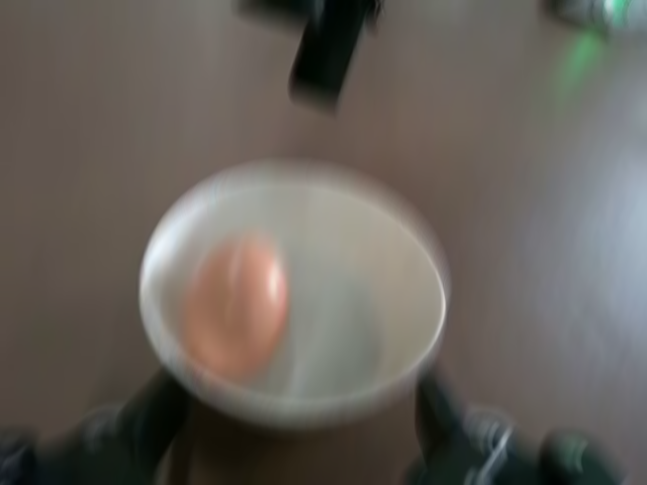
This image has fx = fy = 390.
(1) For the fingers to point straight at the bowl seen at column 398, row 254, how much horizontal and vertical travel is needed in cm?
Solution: 4.2 cm to the right and 4.4 cm up
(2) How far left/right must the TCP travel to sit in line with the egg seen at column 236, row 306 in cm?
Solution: 2.5 cm to the left
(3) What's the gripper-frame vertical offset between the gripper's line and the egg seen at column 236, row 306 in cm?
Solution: 3.0 cm up
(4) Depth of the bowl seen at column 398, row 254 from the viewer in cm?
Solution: 18.4 cm
